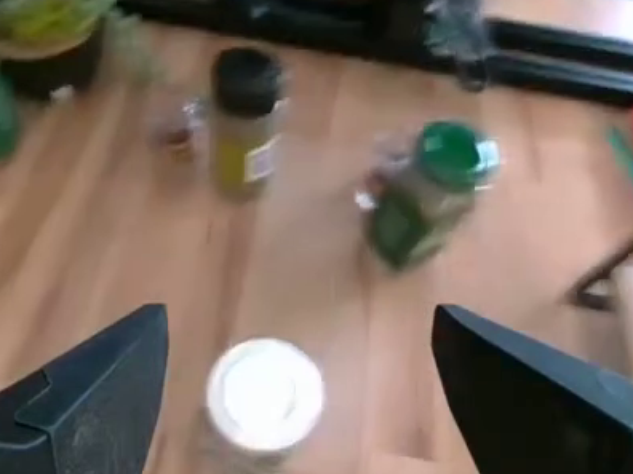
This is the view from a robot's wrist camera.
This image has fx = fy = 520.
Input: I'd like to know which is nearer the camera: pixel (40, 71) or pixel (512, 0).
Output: Going with pixel (40, 71).
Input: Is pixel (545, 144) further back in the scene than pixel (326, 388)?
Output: yep
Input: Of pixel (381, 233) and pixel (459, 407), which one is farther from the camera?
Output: That would be pixel (381, 233).
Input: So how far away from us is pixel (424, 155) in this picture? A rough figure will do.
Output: Roughly 29 cm.
